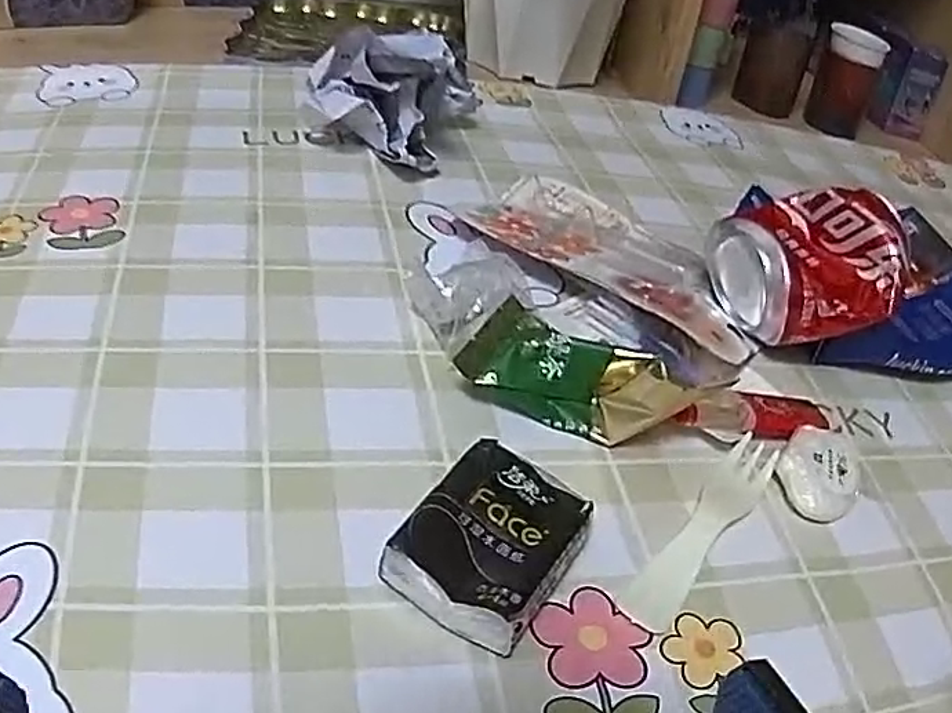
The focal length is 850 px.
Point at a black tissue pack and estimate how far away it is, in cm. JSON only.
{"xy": [487, 546], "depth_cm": 26.3}
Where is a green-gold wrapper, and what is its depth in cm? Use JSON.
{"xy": [563, 374], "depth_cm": 32.2}
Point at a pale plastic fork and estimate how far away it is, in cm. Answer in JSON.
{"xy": [694, 533], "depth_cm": 29.7}
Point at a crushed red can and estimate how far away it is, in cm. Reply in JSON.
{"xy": [811, 264], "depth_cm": 37.8}
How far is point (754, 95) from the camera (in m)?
0.76
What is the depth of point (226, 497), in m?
0.29
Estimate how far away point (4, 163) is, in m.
0.45
